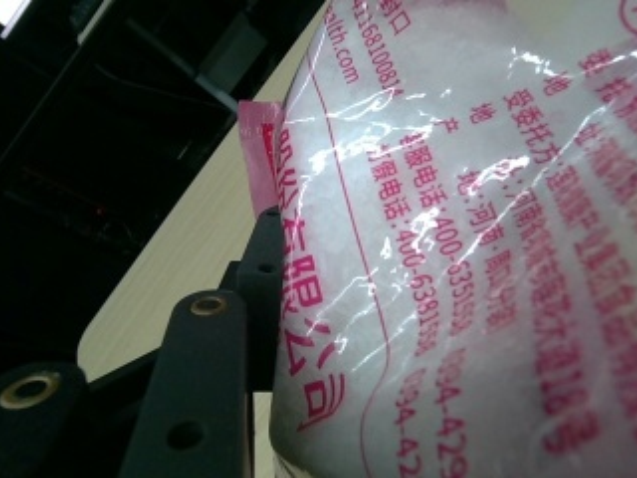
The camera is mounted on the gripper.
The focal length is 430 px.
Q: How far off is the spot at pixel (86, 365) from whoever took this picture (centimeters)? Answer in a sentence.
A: Along the camera's viewing axis, the spot at pixel (86, 365) is 46.9 cm out.
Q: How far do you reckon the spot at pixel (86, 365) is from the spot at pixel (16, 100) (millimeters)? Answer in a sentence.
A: From the spot at pixel (86, 365) to the spot at pixel (16, 100) it is 1524 mm.
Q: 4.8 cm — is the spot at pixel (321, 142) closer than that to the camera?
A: no
